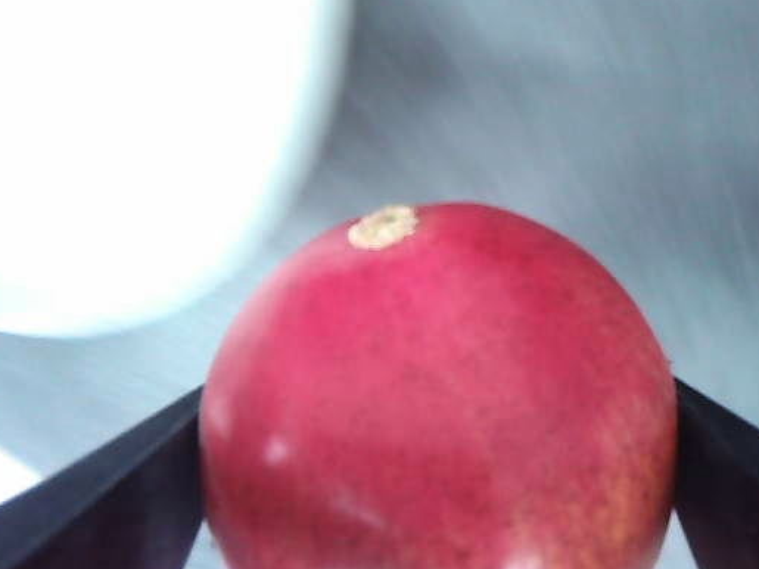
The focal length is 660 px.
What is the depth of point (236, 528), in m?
0.084
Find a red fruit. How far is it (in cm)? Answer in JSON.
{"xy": [438, 404], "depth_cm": 7.8}
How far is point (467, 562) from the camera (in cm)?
7.3
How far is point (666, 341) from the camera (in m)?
0.172
